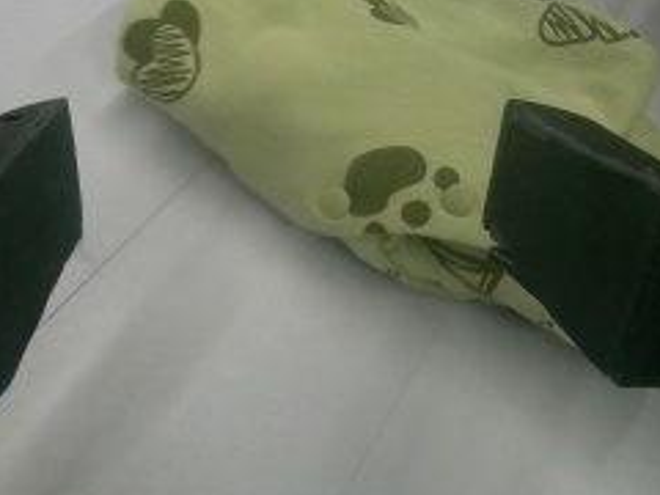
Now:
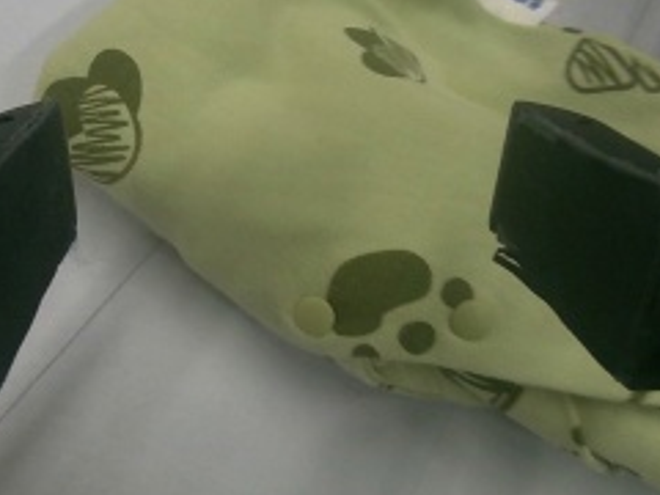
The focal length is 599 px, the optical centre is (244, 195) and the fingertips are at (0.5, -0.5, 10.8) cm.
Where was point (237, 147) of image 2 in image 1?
[274, 70]
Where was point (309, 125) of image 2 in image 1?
[329, 56]
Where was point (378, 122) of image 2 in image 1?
[383, 55]
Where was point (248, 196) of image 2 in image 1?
[283, 107]
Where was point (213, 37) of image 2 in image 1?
out of view
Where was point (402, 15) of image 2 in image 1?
out of view
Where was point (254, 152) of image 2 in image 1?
[287, 74]
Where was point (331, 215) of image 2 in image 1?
[347, 122]
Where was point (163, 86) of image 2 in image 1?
[217, 26]
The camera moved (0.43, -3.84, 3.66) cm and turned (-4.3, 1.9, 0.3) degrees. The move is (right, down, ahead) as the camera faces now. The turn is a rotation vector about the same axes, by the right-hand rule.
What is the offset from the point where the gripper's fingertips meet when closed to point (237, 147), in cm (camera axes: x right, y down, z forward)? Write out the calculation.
Same point in image 1: (274, 70)
Lens distortion: small
Corrected for the turn = (274, 70) rotated by (4.3, -1.9, -0.3) degrees = (254, 22)
Shift in y = 22 - 147 = -125 px
Pixels from centre = 22 - 195 = -173 px
Depth = (focal length * move down - pixels from centre * move ahead) / shift = (599 * (-3.84) - (-173) * 3.66) / (-125) = (-2300.16 - (-633.18)) / (-125) = -1666.98 / (-125) = 13.3 cm
Right of the camera = (x - centre x) * depth / focal length = (237 - 244) * 13.3 / 599 = -0.2 cm
Down from the camera = (y - centre y) * depth / focal length = (147 - 195) * 13.3 / 599 = -1.1 cm
From the fingertips = (right, down, depth) - fingertips = (-0.2, -1.1, 13.3) - (0.5, -0.5, 10.8) = (-0.7, -0.6, 2.5) cm
Would closing now pinch that exact spot? no
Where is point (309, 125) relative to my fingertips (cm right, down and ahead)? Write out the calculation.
Same point in image 1: (329, 56)
Lens distortion: small
Corrected for the turn = (329, 56) rotated by (4.3, -1.9, -0.3) degrees = (309, 8)
Shift in y = 8 - 125 = -117 px
Pixels from centre = 8 - 195 = -187 px
Depth = (focal length * move down - pixels from centre * move ahead) / shift = (599 * (-3.84) - (-187) * 3.66) / (-117) = (-2300.16 - (-684.42)) / (-117) = -1615.74 / (-117) = 13.8 cm
Right of the camera = (x - centre x) * depth / focal length = (309 - 244) * 13.8 / 599 = 1.5 cm
Down from the camera = (y - centre y) * depth / focal length = (125 - 195) * 13.8 / 599 = -1.6 cm
From the fingertips = (right, down, depth) - fingertips = (1.5, -1.6, 13.8) - (0.5, -0.5, 10.8) = (1.0, -1.1, 3.0) cm
Would closing now pinch that exact spot? no
